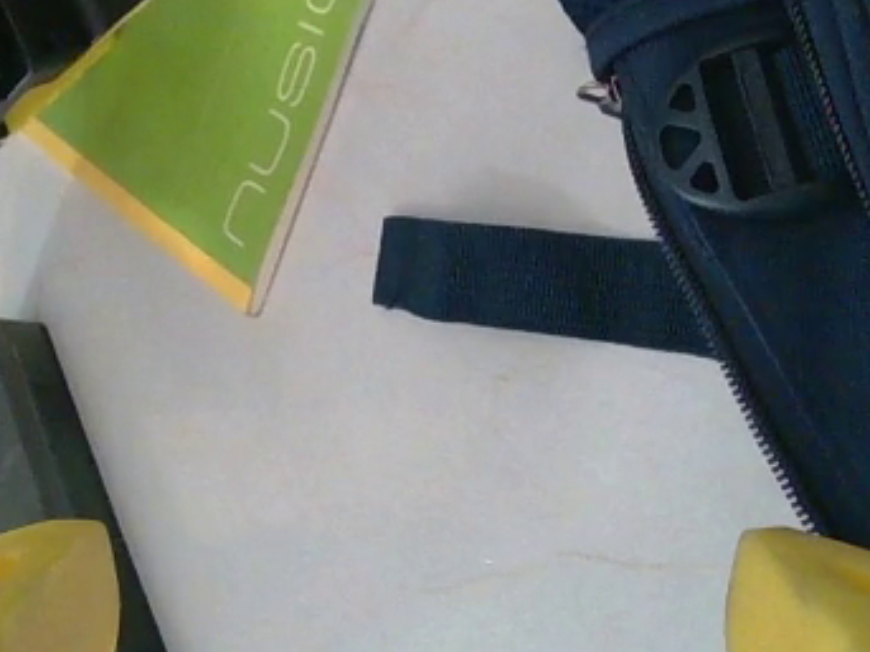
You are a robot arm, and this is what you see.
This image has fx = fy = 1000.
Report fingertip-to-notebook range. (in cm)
26.6
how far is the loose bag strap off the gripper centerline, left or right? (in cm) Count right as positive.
2.9
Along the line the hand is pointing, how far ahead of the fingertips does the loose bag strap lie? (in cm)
13.7
